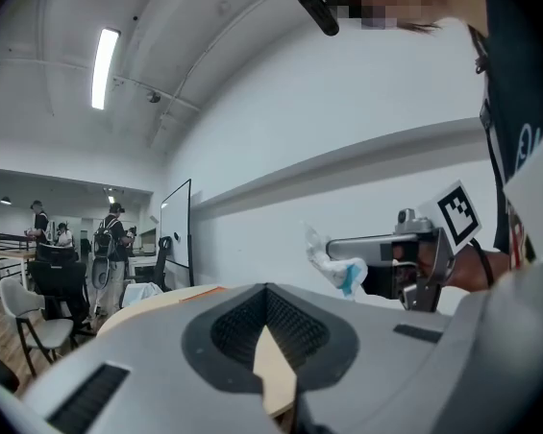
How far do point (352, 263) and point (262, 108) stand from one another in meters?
1.252

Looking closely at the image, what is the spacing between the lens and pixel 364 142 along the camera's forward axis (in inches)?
22.98

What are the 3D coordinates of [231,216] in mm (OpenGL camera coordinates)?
(-387, 4, -1356)

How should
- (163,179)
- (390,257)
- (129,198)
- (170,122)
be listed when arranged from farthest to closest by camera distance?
(129,198) > (163,179) > (170,122) > (390,257)

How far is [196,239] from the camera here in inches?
70.10

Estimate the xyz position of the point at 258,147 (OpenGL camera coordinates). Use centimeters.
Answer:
(-9.4, 50.5, -98.2)

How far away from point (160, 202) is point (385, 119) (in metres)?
3.641

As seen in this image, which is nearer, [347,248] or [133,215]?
[347,248]

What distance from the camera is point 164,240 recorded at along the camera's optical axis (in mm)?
1552

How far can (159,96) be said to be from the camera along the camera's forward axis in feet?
4.069

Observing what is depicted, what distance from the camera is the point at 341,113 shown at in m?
0.637

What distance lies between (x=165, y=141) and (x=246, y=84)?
2.319 m

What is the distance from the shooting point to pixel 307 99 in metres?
0.764

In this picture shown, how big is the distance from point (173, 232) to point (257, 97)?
1.726 metres

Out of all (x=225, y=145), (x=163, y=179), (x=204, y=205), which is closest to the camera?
(x=225, y=145)

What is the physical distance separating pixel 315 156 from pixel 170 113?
8.339 ft

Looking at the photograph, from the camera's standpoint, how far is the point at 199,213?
177.3 centimetres

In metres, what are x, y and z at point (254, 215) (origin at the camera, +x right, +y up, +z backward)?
(-0.141, 0.012, -1.175)

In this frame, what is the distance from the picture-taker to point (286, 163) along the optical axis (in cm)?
82.3

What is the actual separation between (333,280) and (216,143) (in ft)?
5.249

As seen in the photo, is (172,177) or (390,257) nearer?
(390,257)

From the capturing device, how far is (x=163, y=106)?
168.1cm
